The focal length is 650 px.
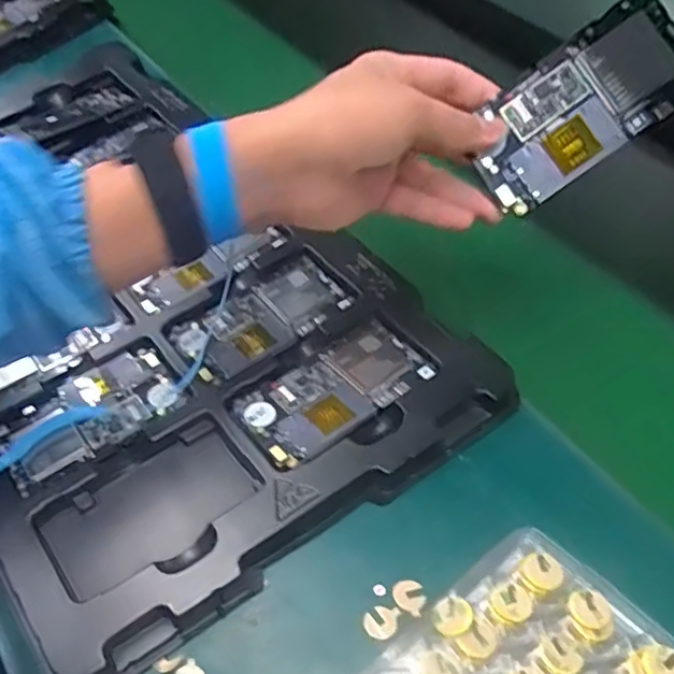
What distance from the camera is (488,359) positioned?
0.454 metres

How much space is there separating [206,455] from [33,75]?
50.0cm

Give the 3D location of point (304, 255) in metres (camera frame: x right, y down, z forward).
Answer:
(-0.028, -0.061, 0.527)

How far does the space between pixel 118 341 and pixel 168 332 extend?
0.120 ft

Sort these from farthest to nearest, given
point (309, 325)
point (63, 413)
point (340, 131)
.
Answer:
point (309, 325) > point (63, 413) > point (340, 131)

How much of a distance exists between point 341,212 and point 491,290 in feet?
0.678

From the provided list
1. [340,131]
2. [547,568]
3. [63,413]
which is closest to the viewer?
[547,568]

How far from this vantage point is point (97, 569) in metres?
0.350

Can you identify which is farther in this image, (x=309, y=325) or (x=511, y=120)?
(x=309, y=325)

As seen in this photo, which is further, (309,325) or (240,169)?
(309,325)

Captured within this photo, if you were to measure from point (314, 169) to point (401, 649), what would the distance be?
26.4 centimetres

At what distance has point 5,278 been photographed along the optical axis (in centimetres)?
32.4

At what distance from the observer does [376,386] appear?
1.422 ft

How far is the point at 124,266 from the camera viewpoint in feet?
1.171

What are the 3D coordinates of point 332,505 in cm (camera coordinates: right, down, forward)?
(-0.3, 10.2, 38.3)

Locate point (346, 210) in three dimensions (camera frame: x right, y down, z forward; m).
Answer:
(0.003, -0.074, 0.414)

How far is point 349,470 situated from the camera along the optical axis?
1.277 ft

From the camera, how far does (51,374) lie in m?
0.451

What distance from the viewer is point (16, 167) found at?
33.0 centimetres

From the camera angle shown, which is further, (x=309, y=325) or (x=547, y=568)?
(x=309, y=325)

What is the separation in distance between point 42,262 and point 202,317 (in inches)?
6.25

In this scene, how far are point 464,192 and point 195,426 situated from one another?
0.729ft

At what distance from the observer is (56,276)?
335mm
